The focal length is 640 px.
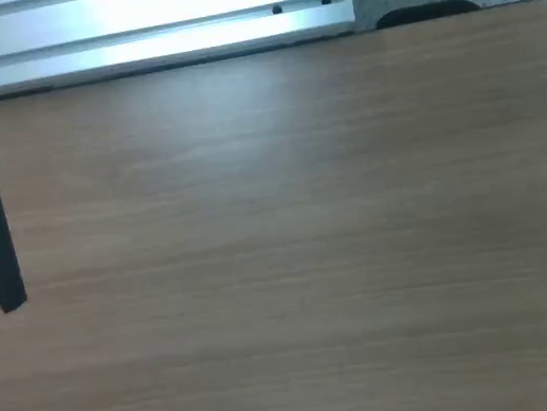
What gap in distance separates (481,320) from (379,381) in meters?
0.089

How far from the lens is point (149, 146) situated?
0.472 meters

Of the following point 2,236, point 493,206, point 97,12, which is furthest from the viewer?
point 2,236

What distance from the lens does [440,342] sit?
0.473 meters

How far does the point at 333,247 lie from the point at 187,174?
119mm

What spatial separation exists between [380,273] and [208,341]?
141mm

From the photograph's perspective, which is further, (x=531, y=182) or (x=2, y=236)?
(x=2, y=236)

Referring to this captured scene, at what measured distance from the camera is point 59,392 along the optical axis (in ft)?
1.694

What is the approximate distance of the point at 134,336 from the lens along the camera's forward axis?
1.642ft

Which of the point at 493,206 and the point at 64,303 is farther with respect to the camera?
the point at 64,303

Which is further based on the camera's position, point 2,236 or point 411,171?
point 2,236

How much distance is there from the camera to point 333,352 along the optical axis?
1.587ft

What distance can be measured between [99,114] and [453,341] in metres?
0.305

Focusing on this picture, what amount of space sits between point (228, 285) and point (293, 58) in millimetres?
172

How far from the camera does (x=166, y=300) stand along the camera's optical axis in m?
0.492

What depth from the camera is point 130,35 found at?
429mm

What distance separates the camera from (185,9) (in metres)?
0.415

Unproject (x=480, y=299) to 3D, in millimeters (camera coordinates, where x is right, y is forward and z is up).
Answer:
(150, 463, -68)

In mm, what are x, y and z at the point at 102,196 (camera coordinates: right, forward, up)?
(-126, 483, 6)

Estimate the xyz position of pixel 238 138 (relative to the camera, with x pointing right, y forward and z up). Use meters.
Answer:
(-0.025, 0.463, 0.048)

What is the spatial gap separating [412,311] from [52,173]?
28.3cm

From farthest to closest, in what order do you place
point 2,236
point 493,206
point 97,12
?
point 2,236
point 493,206
point 97,12

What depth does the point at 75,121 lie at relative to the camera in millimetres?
475
